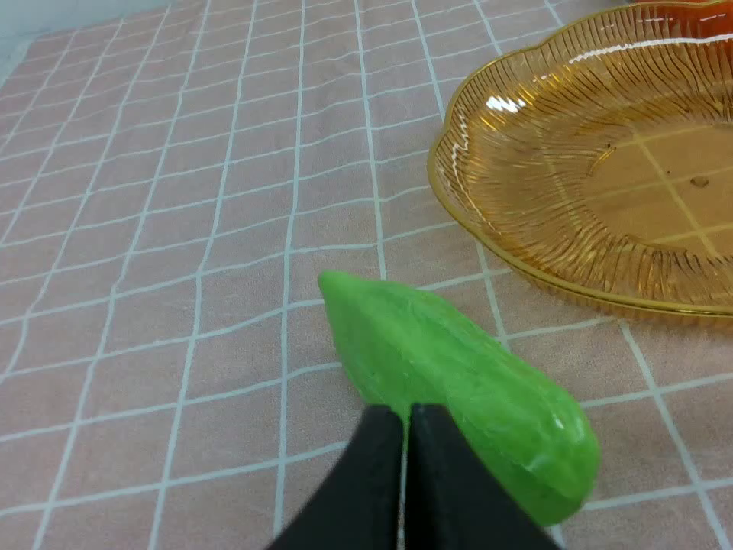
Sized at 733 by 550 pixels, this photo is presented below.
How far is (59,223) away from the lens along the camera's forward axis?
1.422ft

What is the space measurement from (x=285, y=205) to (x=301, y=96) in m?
0.13

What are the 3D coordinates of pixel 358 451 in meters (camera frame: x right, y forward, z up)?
(-0.001, 0.096, -0.025)

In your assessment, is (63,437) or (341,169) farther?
(341,169)

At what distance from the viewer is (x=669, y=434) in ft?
0.77

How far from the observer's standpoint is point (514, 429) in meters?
0.17

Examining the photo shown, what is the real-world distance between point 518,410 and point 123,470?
17.5cm

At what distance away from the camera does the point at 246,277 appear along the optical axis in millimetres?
351

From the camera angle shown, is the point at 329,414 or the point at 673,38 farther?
the point at 673,38

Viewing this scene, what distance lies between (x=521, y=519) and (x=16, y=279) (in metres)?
0.39

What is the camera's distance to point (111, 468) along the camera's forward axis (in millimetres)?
281

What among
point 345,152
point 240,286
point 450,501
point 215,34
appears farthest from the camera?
point 215,34

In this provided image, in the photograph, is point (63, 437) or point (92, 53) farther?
point (92, 53)

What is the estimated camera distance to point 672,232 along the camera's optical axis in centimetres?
30.5

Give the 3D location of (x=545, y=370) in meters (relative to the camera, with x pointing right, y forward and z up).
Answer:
(0.070, 0.267, -0.037)

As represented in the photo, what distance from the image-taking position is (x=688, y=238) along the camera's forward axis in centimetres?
29.9

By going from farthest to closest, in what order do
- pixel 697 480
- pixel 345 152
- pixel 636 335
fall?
pixel 345 152 > pixel 636 335 > pixel 697 480

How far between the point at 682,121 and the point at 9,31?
665 millimetres

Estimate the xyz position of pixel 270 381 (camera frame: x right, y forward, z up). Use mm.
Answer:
(-41, 295, -46)

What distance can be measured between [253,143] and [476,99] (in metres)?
0.16

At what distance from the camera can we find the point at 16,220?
0.45m

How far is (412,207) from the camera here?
363 millimetres

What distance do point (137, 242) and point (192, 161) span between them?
0.08 metres
